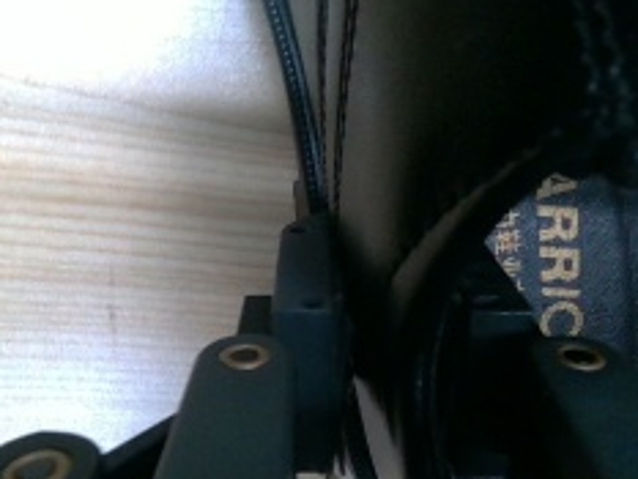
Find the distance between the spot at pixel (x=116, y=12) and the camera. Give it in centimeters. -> 12.8cm from the camera.
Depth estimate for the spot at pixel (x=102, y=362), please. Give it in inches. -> Estimated at 5.7in.
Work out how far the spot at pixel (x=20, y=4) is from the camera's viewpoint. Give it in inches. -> I'd say 4.9in.
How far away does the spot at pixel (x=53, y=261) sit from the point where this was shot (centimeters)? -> 13.8cm from the camera.
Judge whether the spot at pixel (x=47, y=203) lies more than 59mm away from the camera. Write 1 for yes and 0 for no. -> 1
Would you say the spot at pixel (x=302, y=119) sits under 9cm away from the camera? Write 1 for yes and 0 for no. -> 0
